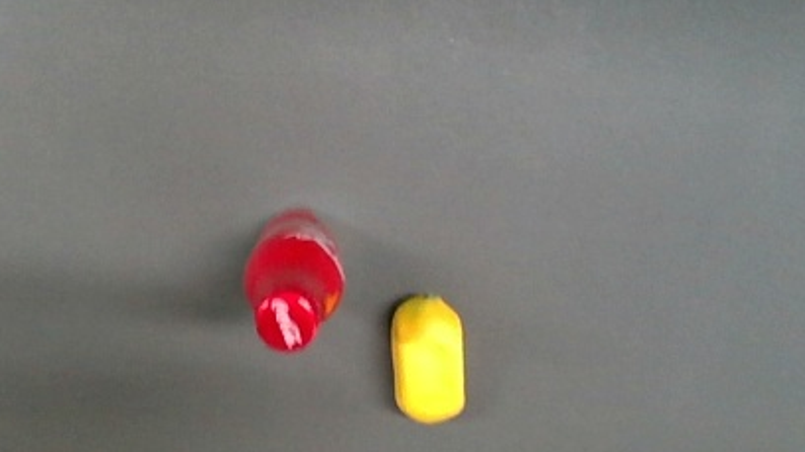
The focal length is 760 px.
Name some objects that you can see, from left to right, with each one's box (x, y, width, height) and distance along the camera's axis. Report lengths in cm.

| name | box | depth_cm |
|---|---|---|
| red bottle | [245, 209, 100, 144] | 33.3 |
| yellow block | [391, 296, 75, 128] | 45.9 |

